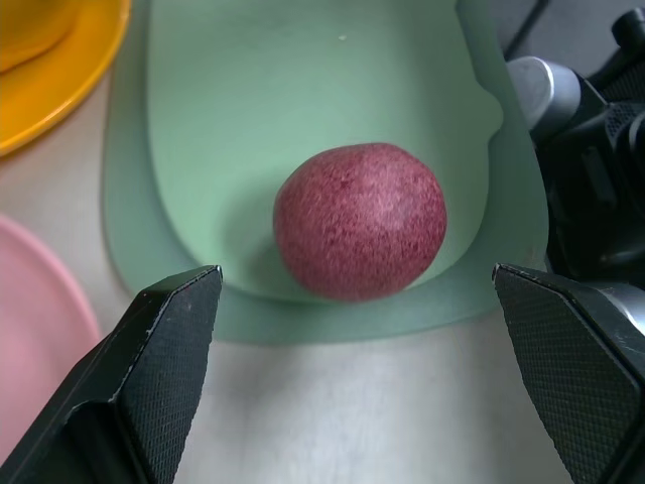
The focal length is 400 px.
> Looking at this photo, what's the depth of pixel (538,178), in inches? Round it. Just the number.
8
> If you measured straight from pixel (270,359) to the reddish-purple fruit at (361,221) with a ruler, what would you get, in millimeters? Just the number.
74
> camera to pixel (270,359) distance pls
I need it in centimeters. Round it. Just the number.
16
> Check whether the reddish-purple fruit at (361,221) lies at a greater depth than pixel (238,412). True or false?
false
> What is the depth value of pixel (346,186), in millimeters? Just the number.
123
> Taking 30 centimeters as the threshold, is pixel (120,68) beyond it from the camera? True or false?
false
